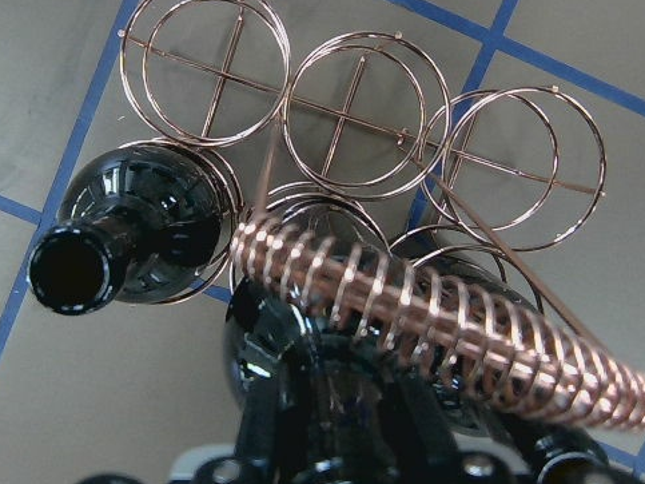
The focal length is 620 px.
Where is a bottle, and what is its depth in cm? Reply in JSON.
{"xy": [134, 238], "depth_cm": 21.0}
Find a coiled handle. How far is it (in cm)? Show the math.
Location: (529, 368)
Endpoints: (426, 375), (468, 284)
Span in pixels = sqrt((468 - 426)^2 + (375 - 284)^2) = 100 px
Real span ≈ 2.0 cm
Distance from the camera = focal length * real span / span in pixels = 620 * 2.0 / 100 = 12.4 cm
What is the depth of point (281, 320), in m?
0.183
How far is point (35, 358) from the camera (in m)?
0.450
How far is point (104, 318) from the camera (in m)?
0.447
